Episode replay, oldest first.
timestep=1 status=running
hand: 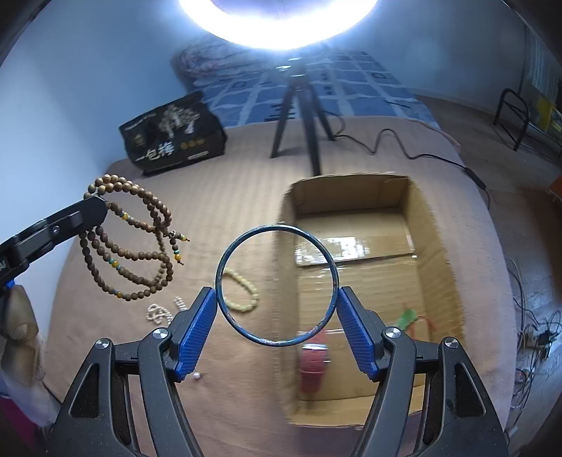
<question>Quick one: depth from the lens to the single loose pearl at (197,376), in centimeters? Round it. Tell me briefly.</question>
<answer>Roughly 21 cm.</answer>
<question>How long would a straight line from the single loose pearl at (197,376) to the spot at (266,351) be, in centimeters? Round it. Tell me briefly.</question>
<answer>Approximately 10 cm.</answer>
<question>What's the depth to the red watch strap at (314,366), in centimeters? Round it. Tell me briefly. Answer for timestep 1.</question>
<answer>The red watch strap at (314,366) sits about 15 cm away.</answer>
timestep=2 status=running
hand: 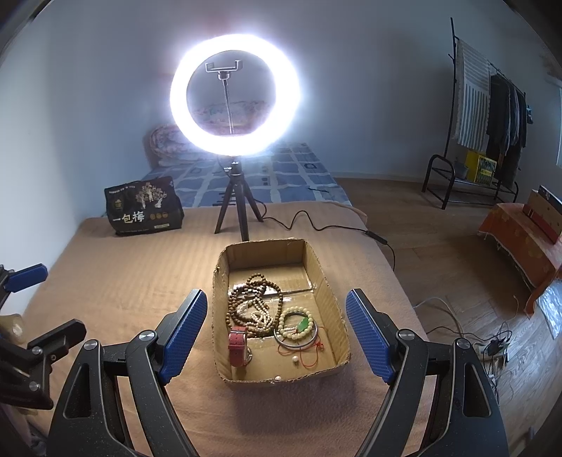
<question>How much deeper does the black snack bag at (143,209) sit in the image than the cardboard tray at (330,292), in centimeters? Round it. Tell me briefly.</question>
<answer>21 cm more distance.</answer>
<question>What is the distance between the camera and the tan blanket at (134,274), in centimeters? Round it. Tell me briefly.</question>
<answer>42 cm, roughly.</answer>
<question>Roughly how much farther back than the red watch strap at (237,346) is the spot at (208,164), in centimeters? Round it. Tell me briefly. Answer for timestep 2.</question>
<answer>Around 85 cm, I think.</answer>
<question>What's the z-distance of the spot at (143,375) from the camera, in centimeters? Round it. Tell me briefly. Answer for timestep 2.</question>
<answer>5 cm.</answer>
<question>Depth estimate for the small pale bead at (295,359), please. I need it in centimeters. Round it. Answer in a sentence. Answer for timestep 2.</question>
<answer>The camera is 28 cm from the small pale bead at (295,359).</answer>
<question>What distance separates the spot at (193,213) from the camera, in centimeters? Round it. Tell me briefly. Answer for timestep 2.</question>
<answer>64 cm, roughly.</answer>
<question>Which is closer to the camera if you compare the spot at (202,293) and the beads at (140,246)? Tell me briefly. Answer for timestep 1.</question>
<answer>The spot at (202,293) is the nearer one.</answer>
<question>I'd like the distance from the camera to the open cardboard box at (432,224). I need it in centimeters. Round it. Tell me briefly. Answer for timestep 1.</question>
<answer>Maybe 20 cm.</answer>
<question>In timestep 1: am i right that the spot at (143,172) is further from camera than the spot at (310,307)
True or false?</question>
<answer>true</answer>
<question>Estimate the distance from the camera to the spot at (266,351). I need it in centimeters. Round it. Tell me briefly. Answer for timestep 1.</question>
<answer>Roughly 22 cm.</answer>
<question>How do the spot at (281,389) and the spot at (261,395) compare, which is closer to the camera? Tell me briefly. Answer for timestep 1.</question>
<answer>Closer: the spot at (281,389)</answer>
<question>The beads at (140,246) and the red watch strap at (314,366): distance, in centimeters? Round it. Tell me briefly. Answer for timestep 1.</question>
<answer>Roughly 36 cm in a straight line.</answer>
